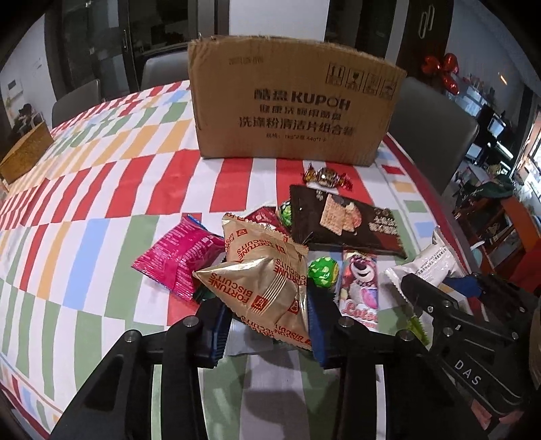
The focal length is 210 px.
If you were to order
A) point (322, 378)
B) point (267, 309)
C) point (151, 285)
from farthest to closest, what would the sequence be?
1. point (151, 285)
2. point (322, 378)
3. point (267, 309)

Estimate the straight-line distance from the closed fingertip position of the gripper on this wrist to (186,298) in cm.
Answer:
6.1

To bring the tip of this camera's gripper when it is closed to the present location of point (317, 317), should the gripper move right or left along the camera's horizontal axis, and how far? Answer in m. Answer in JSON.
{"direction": "right", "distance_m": 0.021}

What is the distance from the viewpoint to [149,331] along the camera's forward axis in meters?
0.131

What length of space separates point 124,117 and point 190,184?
36.1 centimetres

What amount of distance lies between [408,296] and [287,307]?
104 millimetres

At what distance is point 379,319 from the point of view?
146 mm

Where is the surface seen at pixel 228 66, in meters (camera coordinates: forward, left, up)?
(0.150, 0.038, 0.155)

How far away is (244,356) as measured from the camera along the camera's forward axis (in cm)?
12.9

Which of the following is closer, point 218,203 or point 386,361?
point 386,361

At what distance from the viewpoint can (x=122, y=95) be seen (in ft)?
3.623

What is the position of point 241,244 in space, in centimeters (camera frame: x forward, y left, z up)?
(10.1, 1.3, -0.7)

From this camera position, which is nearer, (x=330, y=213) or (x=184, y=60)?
(x=330, y=213)

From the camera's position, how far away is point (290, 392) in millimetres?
114

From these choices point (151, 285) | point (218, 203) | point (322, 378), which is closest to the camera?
point (322, 378)

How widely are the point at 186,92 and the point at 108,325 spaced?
54.2 cm

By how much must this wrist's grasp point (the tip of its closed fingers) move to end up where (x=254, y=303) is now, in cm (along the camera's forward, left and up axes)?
(-4.3, 0.6, 0.3)

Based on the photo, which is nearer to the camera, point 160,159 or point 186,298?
point 186,298

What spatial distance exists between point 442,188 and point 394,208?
1.591 ft

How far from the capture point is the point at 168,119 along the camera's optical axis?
0.328m

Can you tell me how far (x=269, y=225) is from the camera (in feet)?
0.564

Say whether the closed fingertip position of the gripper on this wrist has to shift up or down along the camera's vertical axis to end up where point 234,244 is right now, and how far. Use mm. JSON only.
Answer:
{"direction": "up", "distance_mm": 27}

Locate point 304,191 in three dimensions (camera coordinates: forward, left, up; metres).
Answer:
(0.181, -0.032, 0.034)

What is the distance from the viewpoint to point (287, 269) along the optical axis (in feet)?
0.320

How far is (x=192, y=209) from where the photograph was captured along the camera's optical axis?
0.202m

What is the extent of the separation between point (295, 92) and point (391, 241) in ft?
0.574

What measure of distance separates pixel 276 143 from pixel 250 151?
3.4 cm
